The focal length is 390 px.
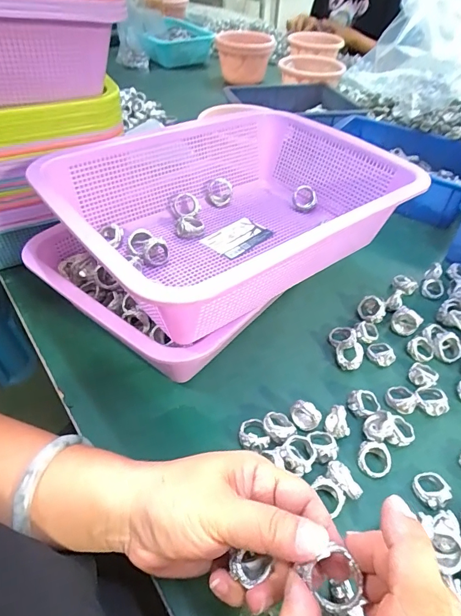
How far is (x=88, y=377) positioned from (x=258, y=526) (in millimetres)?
237

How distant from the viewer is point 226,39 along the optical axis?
1.061 m

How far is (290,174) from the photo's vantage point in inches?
18.72

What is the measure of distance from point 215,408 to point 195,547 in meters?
0.164

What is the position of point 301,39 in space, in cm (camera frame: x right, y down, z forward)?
(19.8, -74.6, 109.8)

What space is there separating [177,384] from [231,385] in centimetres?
5.1

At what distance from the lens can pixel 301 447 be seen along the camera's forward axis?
329 mm

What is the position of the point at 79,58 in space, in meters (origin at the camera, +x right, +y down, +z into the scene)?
(-0.160, -0.263, 0.417)

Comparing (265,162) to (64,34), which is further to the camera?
(265,162)

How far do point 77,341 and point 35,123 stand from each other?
208mm

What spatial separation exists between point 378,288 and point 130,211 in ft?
1.047

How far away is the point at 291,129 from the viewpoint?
46.0cm

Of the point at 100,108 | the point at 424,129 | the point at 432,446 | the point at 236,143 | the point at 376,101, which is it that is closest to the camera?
the point at 432,446

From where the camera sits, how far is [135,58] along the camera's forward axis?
1110mm

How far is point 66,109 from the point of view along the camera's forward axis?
0.371m

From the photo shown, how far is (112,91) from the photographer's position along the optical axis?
0.396 metres

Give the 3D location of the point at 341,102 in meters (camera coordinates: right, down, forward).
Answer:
(0.245, -0.453, 0.871)

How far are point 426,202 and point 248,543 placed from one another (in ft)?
1.820

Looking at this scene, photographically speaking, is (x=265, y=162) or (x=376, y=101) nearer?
(x=265, y=162)

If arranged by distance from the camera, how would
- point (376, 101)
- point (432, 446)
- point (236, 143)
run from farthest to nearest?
point (376, 101) → point (236, 143) → point (432, 446)

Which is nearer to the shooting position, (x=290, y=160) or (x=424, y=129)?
(x=290, y=160)

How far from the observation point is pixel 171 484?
209mm

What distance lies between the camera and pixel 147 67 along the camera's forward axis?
1145 millimetres
